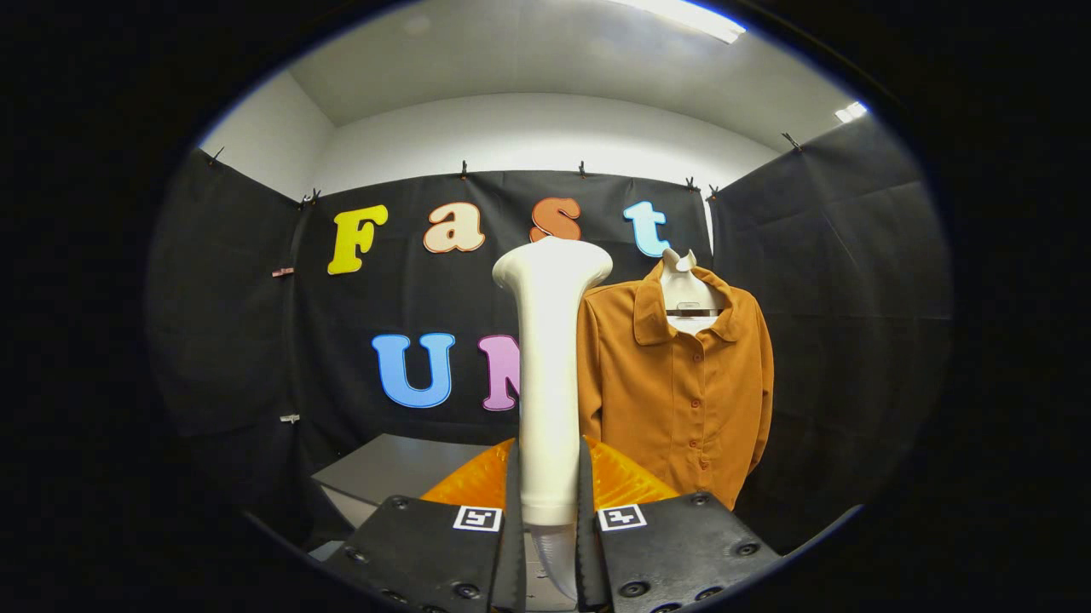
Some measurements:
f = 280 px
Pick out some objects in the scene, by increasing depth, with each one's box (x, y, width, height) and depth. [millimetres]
1. brown button-up shirt: [577, 261, 196, 248]; 438 mm
2. white mannequin torso: [661, 248, 64, 87]; 488 mm
3. yellow letter F: [327, 204, 61, 71]; 873 mm
4. blue letter U: [372, 333, 83, 75]; 888 mm
5. purple letter N: [478, 335, 42, 76]; 967 mm

